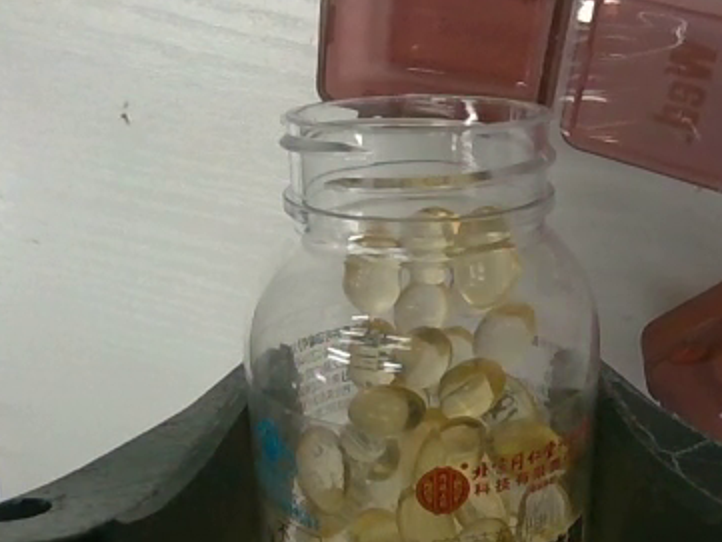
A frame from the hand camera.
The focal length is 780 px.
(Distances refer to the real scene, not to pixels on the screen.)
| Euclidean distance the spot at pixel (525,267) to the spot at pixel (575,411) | 2 centimetres |
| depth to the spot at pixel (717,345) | 14 centimetres |
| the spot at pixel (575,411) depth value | 10 centimetres |
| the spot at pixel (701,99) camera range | 11 centimetres |
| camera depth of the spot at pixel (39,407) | 21 centimetres |
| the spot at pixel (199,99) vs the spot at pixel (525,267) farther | The spot at pixel (199,99) |
